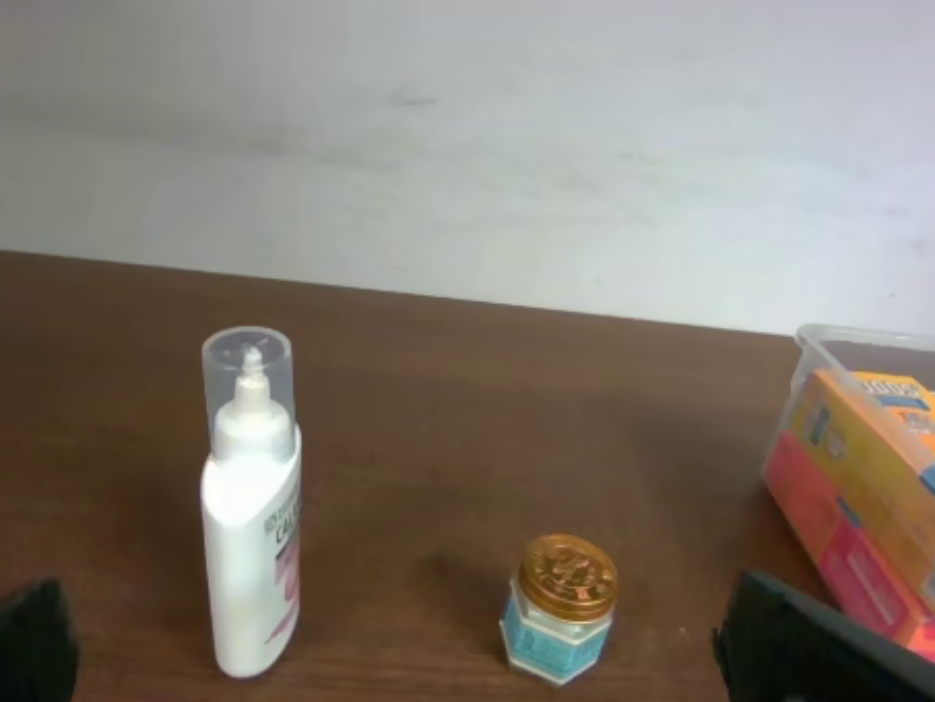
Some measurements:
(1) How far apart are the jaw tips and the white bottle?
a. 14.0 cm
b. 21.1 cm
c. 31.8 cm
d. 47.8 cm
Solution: a. 14.0 cm
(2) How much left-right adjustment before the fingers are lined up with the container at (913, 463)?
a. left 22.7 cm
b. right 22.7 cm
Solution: b. right 22.7 cm
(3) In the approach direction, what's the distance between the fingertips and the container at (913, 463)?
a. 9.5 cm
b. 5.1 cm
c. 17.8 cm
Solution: c. 17.8 cm
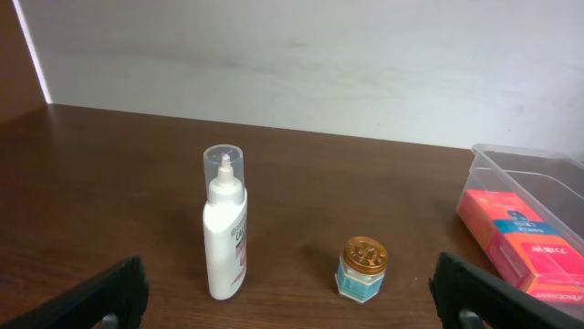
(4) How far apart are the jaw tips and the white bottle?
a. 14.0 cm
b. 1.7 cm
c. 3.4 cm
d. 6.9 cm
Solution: a. 14.0 cm
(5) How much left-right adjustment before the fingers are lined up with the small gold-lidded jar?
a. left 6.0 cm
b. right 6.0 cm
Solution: b. right 6.0 cm
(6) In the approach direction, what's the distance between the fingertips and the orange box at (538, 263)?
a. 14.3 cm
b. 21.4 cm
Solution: a. 14.3 cm
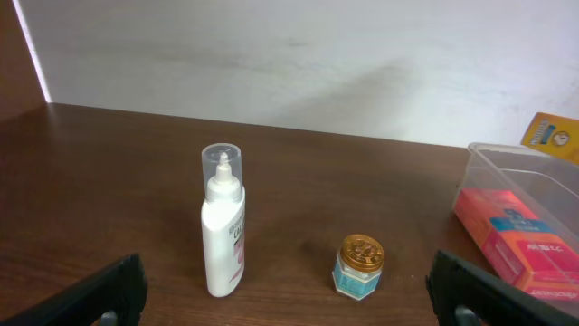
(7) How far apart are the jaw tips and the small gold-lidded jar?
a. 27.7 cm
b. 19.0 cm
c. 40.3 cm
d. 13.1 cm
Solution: b. 19.0 cm
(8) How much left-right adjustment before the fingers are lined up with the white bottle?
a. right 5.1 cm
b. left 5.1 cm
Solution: b. left 5.1 cm
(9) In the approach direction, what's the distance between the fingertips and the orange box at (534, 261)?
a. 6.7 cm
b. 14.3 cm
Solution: b. 14.3 cm
